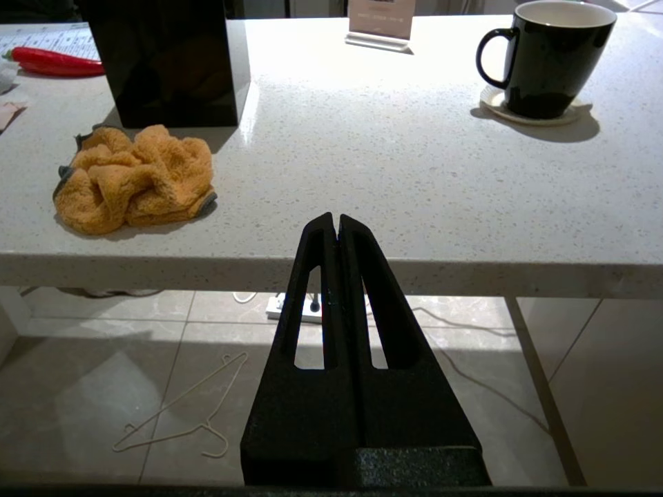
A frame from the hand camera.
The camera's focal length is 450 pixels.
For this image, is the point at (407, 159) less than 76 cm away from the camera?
Yes
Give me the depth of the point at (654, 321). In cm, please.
89.4
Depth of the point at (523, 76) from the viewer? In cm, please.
48.4
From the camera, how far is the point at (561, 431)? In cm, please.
120.4
